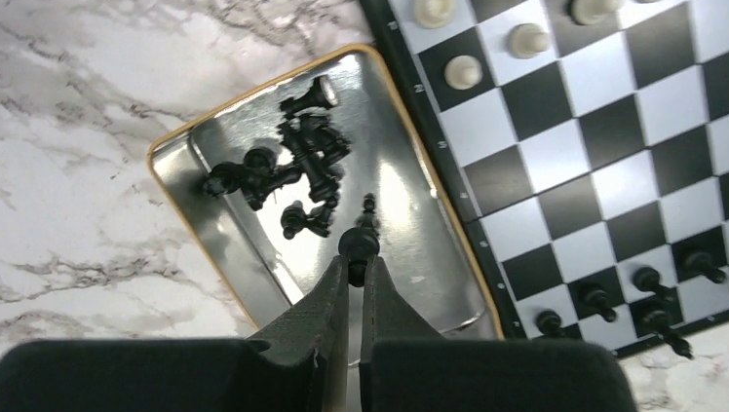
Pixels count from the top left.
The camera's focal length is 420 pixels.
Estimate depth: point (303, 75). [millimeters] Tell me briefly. The range from the camera to point (303, 75) is 219 mm.
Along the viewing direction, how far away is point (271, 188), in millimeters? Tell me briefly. Point (271, 188) appears at a camera distance of 237 mm.
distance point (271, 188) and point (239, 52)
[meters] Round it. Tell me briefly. As the crow flies, point (271, 188) to point (239, 52) is 0.07 m.
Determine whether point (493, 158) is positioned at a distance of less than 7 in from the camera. no
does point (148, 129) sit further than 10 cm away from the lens yes
